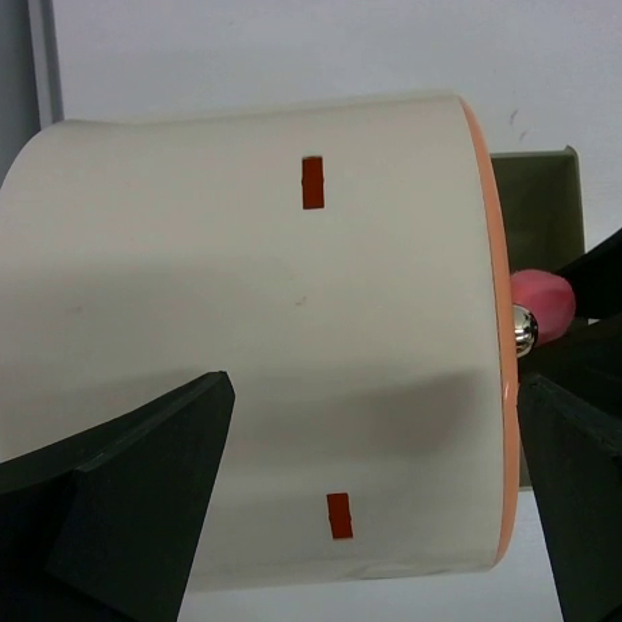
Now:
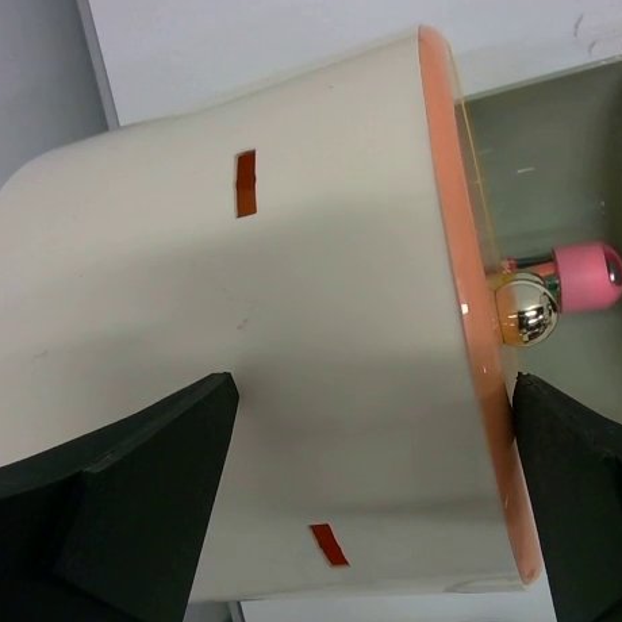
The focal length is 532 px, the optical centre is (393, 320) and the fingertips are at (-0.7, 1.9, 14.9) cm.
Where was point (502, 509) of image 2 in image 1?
[502, 496]
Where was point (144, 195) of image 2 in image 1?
[210, 177]
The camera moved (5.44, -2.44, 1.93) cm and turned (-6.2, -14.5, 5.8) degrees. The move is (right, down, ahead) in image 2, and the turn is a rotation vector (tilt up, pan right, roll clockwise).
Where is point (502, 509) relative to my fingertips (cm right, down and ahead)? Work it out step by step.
Same point in image 1: (502, 496)
Lens distortion: small
With the camera's turn undone = (502, 496) rotated by (6.2, 14.5, -5.8) degrees = (664, 427)
Parallax in x = 664 - 502 = 162 px
Pixels from centre = 664 - 393 = 271 px
Depth = (focal length · move right - pixels from centre · move ahead) / parallax = (532 · 5.44 - 271 · 1.93) / 162 = (2894.08 - 523.03) / 162 = 2371.05 / 162 = 14.6 cm
Right of the camera = (x - centre x) · depth / focal length = (502 - 393) · 14.6 / 532 = 3.0 cm
Down from the camera = (y - centre y) · depth / focal length = (509 - 320) · 14.6 / 532 = 5.2 cm
Offset = (right, down, depth) - fingertips = (3.0, 5.2, 14.6) - (-0.7, 1.9, 14.9) = (3.7, 3.3, -0.3) cm
Between the fingers? no
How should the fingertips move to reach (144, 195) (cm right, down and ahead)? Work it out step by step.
Same point in image 1: (210, 177)
Lens distortion: small
With the camera's turn undone = (210, 177) rotated by (6.2, 14.5, -5.8) degrees = (332, 135)
Parallax in x = 332 - 144 = 188 px
Pixels from centre = 332 - 393 = -61 px
Depth = (focal length · move right - pixels from centre · move ahead) / parallax = (532 · 5.44 - (-61) · 1.93) / 188 = (2894.08 - (-117.73)) / 188 = 3011.81 / 188 = 16.0 cm
Right of the camera = (x - centre x) · depth / focal length = (144 - 393) · 16.0 / 532 = -7.5 cm
Down from the camera = (y - centre y) · depth / focal length = (195 - 320) · 16.0 / 532 = -3.8 cm
Offset = (right, down, depth) - fingertips = (-7.5, -3.8, 16.0) - (-0.7, 1.9, 14.9) = (-6.8, -5.7, 1.1) cm
Between the fingers? no
